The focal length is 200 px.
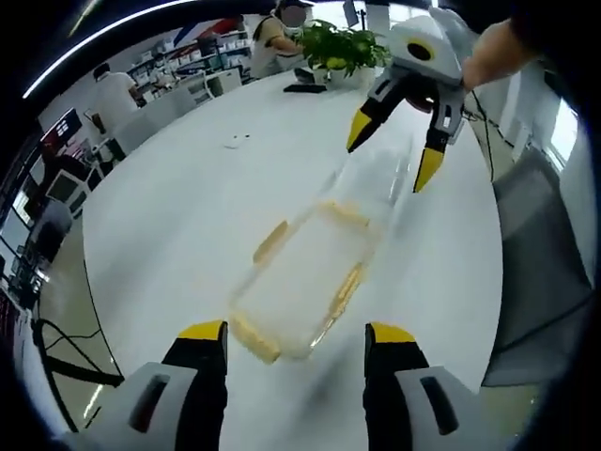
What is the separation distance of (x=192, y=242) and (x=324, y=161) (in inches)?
10.32

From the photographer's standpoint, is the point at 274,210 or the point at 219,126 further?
the point at 219,126

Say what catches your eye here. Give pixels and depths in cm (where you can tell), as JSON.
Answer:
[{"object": "white table", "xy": [169, 207], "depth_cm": 32.1}, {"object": "clear container", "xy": [305, 282]}]

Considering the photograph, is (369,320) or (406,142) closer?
(369,320)

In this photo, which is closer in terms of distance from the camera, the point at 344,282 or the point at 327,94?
the point at 344,282

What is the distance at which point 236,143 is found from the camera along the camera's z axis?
1.391 ft

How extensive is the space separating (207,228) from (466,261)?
1.253 feet

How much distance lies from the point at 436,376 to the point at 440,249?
0.226 m

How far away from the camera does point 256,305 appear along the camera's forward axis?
20.5 cm

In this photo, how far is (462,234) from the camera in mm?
224

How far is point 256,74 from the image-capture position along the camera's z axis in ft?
3.904

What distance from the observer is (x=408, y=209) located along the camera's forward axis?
262 mm

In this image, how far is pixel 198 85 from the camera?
2.084 metres

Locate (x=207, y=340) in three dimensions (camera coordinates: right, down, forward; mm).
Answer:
(-45, 53, 81)

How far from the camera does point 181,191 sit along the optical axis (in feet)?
1.127

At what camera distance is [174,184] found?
14.30 inches

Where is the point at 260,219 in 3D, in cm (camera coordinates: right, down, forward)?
(-5.2, -1.9, 27.6)

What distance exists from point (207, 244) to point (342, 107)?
0.540 metres
